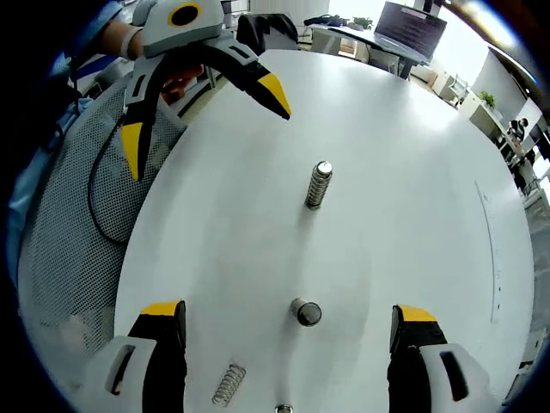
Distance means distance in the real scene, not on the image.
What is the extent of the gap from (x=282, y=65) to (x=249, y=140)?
1.012 feet

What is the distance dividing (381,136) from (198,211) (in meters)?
0.276

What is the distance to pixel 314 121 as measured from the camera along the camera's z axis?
0.779ft

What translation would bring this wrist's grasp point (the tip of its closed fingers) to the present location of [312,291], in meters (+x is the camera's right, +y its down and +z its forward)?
(0.022, 0.002, 0.026)

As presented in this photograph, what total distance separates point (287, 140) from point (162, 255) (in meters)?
0.201

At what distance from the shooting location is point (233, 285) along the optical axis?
0.501 feet

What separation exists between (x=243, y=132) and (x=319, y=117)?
0.380ft

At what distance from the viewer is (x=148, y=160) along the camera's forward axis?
0.207 meters

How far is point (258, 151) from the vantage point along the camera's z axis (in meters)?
0.212

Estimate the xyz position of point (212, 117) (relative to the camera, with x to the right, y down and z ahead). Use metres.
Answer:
(-0.113, -0.164, 0.243)

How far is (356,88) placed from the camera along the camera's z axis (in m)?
0.298

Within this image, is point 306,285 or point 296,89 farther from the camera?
point 296,89

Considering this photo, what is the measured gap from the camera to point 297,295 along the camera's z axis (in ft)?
0.493

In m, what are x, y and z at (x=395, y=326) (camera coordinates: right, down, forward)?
(0.065, 0.062, 0.077)

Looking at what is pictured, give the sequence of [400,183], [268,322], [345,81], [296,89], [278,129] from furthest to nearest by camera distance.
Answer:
[345,81]
[296,89]
[278,129]
[400,183]
[268,322]

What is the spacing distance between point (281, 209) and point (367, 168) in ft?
0.404

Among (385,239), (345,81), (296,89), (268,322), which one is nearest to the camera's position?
(268,322)

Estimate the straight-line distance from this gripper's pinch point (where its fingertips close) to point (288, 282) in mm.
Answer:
30

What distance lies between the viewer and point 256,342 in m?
0.132

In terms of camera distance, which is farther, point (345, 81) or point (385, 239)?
point (345, 81)

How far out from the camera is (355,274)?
0.517ft

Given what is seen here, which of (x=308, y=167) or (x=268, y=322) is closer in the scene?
(x=268, y=322)

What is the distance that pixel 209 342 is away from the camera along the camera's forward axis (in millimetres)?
129

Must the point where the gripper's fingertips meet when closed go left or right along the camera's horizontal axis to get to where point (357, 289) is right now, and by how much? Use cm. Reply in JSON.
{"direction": "right", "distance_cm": 6.5}

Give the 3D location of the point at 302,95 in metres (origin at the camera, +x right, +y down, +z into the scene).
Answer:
(0.034, -0.222, 0.270)

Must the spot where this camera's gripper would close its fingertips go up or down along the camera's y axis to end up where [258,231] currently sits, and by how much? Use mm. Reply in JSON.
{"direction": "up", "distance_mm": 50}

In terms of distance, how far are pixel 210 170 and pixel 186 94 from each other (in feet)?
6.498
